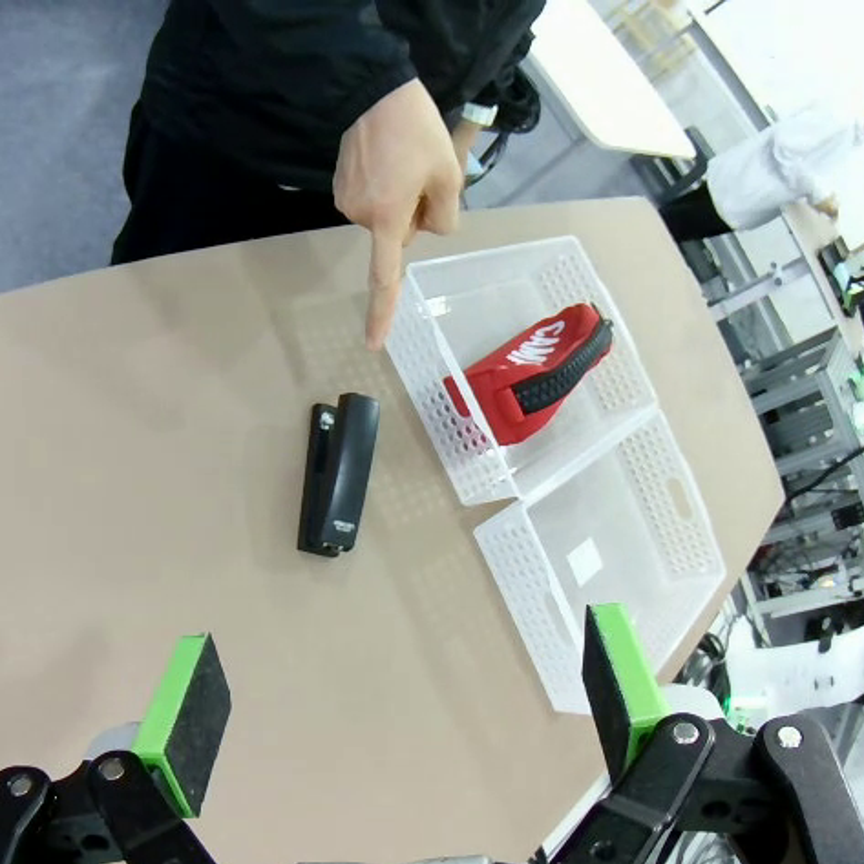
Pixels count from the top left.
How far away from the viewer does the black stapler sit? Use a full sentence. From the viewpoint of this photo, the black stapler is 47.0cm away.
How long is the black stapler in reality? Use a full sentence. Tip to tip, the black stapler measures about 11.9cm.
